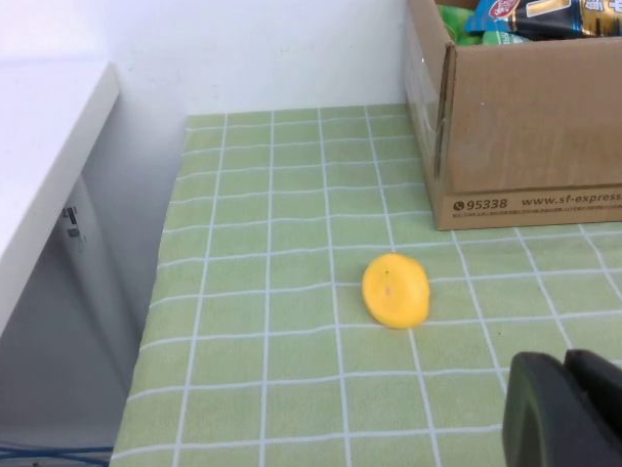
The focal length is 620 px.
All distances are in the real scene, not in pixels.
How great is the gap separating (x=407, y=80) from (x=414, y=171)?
4.64 inches

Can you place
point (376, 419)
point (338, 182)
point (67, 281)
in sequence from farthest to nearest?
point (67, 281), point (338, 182), point (376, 419)

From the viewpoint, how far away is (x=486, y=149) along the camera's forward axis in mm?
439

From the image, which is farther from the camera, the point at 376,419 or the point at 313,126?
the point at 313,126

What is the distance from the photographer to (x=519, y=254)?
0.470 metres

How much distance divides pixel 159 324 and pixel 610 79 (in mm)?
347

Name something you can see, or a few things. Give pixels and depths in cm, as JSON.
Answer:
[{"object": "yellow duck", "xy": [397, 290], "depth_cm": 41.7}]

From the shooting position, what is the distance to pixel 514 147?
0.437 metres

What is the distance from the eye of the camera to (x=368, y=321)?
432mm

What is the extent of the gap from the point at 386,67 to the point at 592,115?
27.9cm

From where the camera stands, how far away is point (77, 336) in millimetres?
852

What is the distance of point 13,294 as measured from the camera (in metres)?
0.456

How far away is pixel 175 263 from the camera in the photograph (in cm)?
49.9

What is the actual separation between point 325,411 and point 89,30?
467mm

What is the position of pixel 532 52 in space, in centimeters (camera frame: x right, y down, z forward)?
(13.8, -11.3, 39.1)

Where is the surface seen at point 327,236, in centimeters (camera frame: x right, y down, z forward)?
(1.4, 0.2, 51.0)

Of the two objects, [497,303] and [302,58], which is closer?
[497,303]

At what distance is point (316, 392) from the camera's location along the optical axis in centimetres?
39.1
